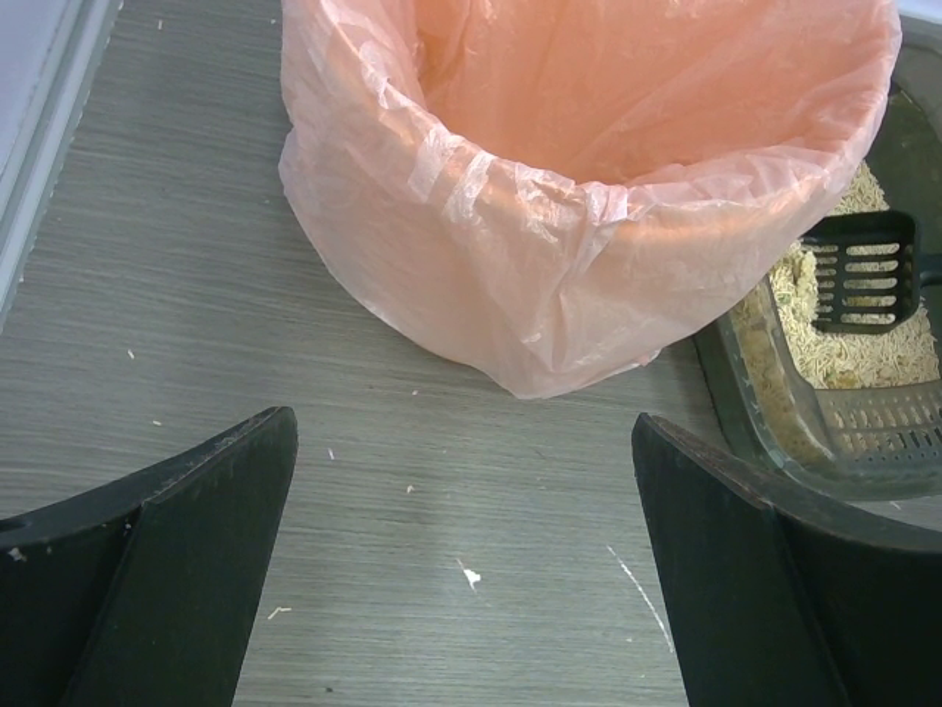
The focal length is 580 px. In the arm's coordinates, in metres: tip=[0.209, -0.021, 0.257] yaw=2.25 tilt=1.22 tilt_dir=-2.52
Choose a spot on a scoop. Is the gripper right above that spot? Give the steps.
Scoop: at (872, 273)
Going straight down, the gripper lands at: (399, 498)
Offset right in the picture: about 0.349 m
Offset up in the picture: about 0.173 m
Picture right, in the arm's axes = (cos(yaw), sin(yaw)) = (cos(2.25), sin(2.25)) = (-0.628, 0.778)
Picture up, in the arm's axes = (-sin(yaw), cos(yaw)) = (-0.778, -0.628)
Move = offset right * picture right + offset up * picture up = 0.349 * (-0.628, 0.778) + 0.173 * (-0.778, -0.628) = (-0.354, 0.163) m
Goal = tip + move = (0.209, -0.021) + (-0.354, 0.163) = (-0.145, 0.142) m
Length of the move = sqrt((-0.354)^2 + 0.163^2) = 0.390 m
Lined up (within 0.02 m)? 0.390 >= 0.02, so no
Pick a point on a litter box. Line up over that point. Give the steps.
Litter box: at (858, 445)
Going straight down, the gripper lands at: (399, 498)
Offset right in the picture: about 0.280 m
Offset up in the picture: about 0.033 m
Picture right, in the arm's axes = (cos(yaw), sin(yaw)) = (cos(2.25), sin(2.25)) = (-0.628, 0.778)
Picture up, in the arm's axes = (-sin(yaw), cos(yaw)) = (-0.778, -0.628)
Move = offset right * picture right + offset up * picture up = 0.280 * (-0.628, 0.778) + 0.033 * (-0.778, -0.628) = (-0.202, 0.197) m
Goal = tip + move = (0.209, -0.021) + (-0.202, 0.197) = (0.007, 0.176) m
Length of the move = sqrt((-0.202)^2 + 0.197^2) = 0.282 m
Already lined up (within 0.02 m)? 0.282 >= 0.02, so no
